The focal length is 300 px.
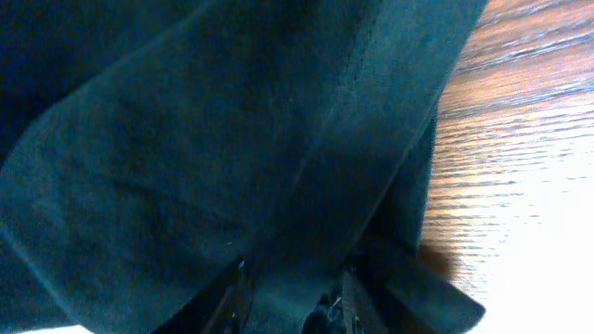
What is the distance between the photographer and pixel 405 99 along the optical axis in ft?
0.28

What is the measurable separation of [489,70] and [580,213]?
4.3 cm

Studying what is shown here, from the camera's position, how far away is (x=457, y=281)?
0.09 m

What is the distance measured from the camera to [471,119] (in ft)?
0.27

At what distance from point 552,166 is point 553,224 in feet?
0.05

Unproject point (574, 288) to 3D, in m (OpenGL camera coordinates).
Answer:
(0.075, -0.033, -0.080)

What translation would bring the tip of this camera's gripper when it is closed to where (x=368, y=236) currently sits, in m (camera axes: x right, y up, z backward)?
(0.025, 0.012, -0.004)

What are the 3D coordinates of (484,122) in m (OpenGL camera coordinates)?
(0.051, 0.012, -0.081)

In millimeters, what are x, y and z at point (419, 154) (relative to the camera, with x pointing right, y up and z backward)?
(37, 3, -88)

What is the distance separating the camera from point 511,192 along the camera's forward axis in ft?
0.27

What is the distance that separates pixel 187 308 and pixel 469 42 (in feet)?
0.31

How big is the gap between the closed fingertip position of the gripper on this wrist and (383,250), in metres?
0.03

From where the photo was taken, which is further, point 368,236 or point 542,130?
point 368,236

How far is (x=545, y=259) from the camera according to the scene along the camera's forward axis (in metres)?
0.08

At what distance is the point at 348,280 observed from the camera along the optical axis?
8.9 cm

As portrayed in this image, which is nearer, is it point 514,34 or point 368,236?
point 514,34

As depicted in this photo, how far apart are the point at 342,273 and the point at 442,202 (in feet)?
0.13

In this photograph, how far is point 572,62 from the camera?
0.231 ft

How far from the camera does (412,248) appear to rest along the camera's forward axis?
94 millimetres

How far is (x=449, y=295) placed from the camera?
0.09 meters

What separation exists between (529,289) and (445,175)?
0.131 ft
